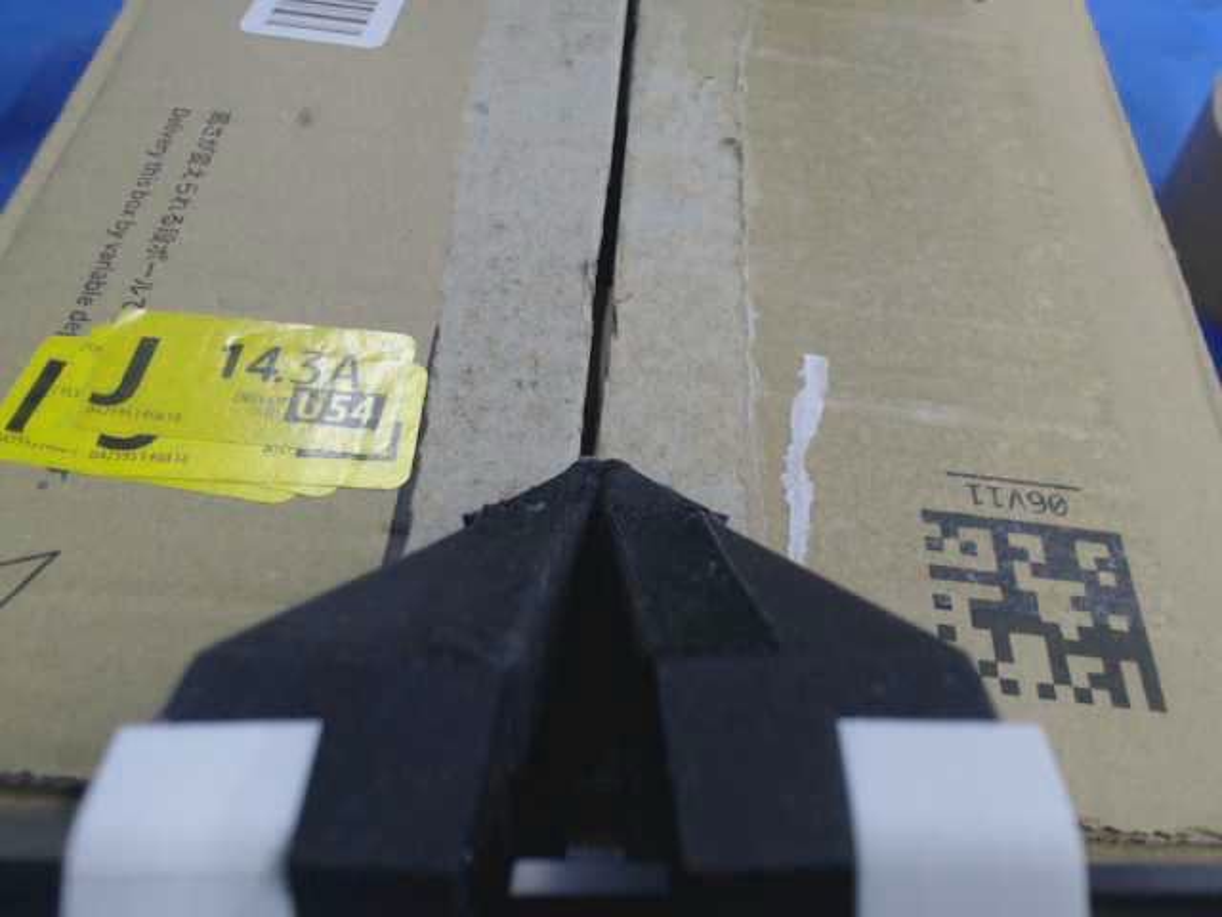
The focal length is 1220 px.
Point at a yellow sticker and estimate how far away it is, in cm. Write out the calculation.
Position in the image: (184, 377)
Edges: (94, 368), (406, 395)
Apparent size = √((406 − 94)² + (395 − 368)²) = 313 px
Real size ≈ 4.1 cm
Distance = focal length × real size ÷ apparent size = 1220 × 4.1 ÷ 313 = 16.0 cm
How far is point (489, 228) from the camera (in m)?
0.19
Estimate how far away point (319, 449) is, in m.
0.16
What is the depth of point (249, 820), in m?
0.06
